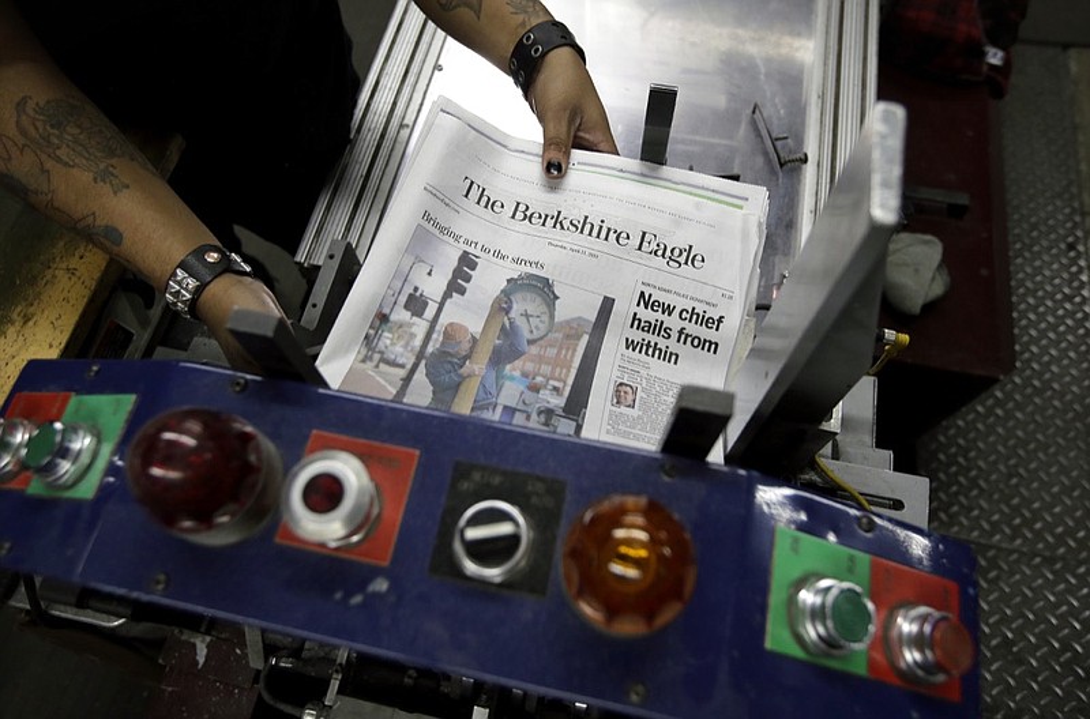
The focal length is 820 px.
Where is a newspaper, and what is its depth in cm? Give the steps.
Position in the image: (547, 286)
Endpoints: (350, 294), (755, 278)
Apparent size = √((755 − 350)² + (294 − 278)²) = 405 px
Real size ≈ 32.4 cm
Distance = focal length × real size / apparent size = 820 × 32.4 / 405 = 65.6 cm
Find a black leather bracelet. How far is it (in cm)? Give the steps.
Position in the image: (200, 275)
Endpoints: (166, 300), (233, 252)
Apparent size = √((233 − 166)² + (300 − 252)²) = 82 px
Real size ≈ 6.1 cm
Distance = focal length × real size / apparent size = 820 × 6.1 / 82 = 61.0 cm
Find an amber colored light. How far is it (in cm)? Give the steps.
Position in the image: (628, 565)
Endpoints: (615, 496), (642, 633)
Apparent size = √((642 − 615)² + (633 − 496)²) = 140 px
Real size ≈ 6.7 cm
Distance = focal length × real size / apparent size = 820 × 6.7 / 140 = 39.2 cm
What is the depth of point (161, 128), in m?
0.81
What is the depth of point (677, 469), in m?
0.45
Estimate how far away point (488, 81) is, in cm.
83.8
